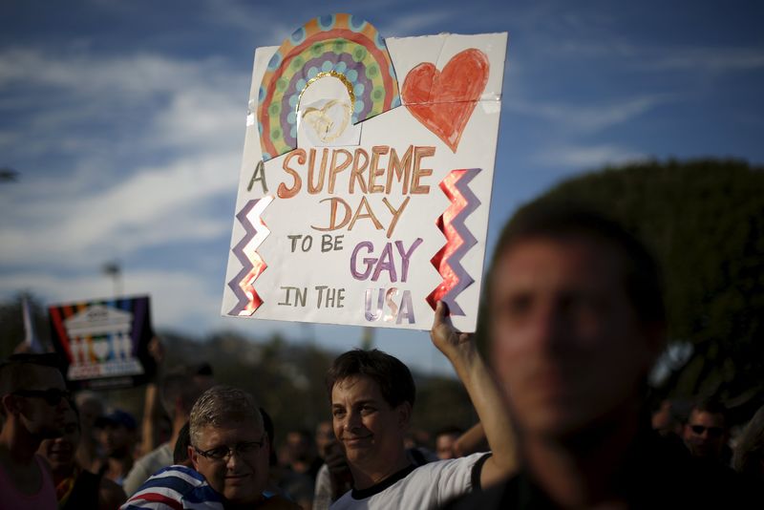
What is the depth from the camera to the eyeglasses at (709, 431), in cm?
595.7
